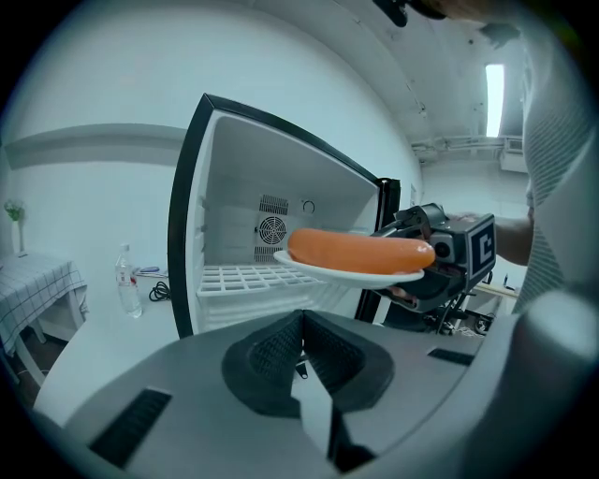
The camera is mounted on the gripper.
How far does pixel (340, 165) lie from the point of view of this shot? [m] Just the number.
0.243

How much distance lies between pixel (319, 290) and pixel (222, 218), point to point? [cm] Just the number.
37.7

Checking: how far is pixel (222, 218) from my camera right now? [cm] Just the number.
32.5

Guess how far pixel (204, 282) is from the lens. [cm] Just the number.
19.1

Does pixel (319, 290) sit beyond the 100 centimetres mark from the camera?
no

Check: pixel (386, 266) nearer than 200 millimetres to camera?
yes

